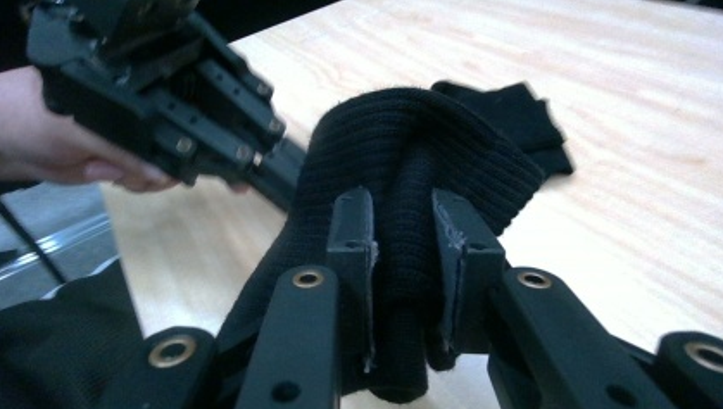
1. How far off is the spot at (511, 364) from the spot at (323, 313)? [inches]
About 1.4 in.
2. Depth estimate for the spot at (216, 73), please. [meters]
I'd estimate 0.171 m.
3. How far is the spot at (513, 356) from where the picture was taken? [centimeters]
The depth is 6.5 cm.
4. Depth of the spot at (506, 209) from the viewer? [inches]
I'd say 3.9 in.
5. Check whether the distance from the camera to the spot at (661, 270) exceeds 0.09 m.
Yes.
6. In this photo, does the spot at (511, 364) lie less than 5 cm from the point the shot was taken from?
No.
